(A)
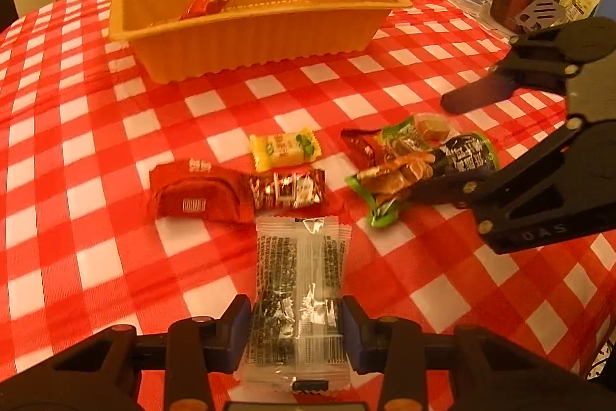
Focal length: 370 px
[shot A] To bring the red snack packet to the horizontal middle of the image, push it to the right.
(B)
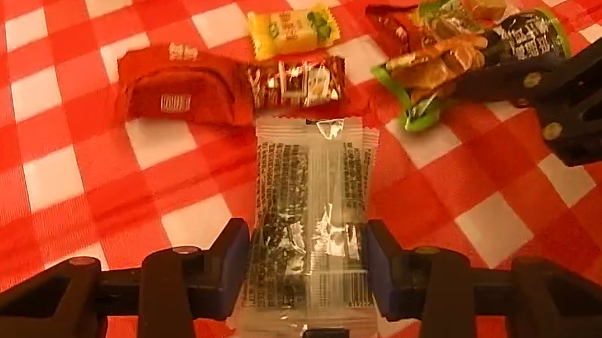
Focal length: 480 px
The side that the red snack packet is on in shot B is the left.
